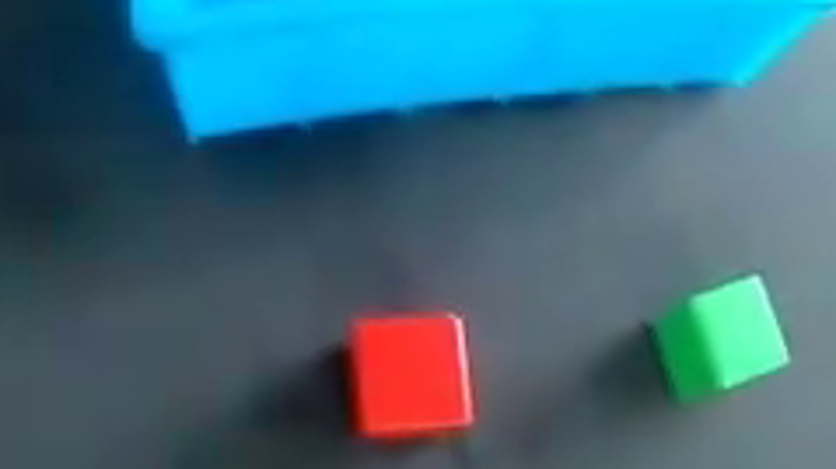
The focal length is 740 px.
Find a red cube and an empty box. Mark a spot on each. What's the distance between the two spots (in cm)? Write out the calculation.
Red cube: at (414, 372), depth: about 19.5 cm
Empty box: at (459, 54), depth: about 21.5 cm
Gap in the image plane: about 9.3 cm
Depth gap = 21.5 - 19.5 = 2.0 cm
Straight-line distance = sqrt(gap in the image plane^2 + depth gap^2) = sqrt(9.3^2 + 2.0^2) = 9.5 cm
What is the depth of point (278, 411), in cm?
21.5
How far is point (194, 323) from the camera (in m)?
0.219
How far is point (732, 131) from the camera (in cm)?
26.8
